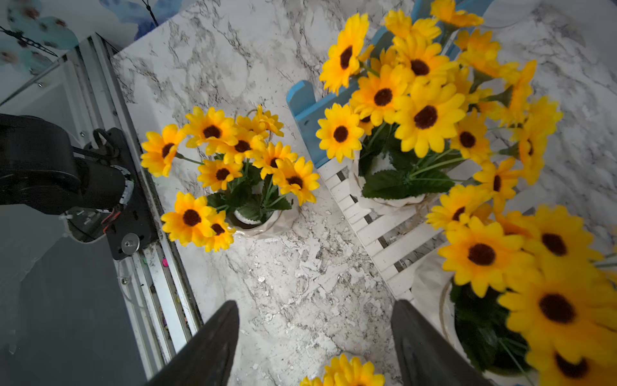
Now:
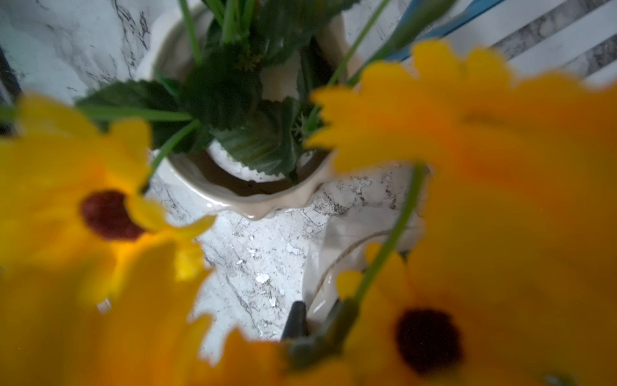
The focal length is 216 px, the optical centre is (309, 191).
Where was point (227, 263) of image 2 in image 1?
[243, 271]
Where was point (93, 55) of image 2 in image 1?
[188, 173]
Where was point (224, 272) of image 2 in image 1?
[242, 276]
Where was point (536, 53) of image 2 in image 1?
hidden
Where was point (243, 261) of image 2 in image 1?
[251, 269]
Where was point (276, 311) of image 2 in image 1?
[269, 298]
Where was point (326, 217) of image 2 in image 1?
[294, 243]
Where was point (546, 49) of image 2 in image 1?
hidden
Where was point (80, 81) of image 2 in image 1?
[181, 185]
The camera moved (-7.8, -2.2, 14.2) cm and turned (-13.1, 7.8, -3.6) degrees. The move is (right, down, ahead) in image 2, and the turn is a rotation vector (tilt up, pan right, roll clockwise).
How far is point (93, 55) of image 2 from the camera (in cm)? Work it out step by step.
Same point in image 1: (188, 173)
Lens distortion: small, but non-square pixels can throw off triangulation
Depth by eye: about 15.4 cm
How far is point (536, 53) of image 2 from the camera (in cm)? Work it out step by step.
Same point in image 1: hidden, so can't triangulate
Depth by eye: about 14.0 cm
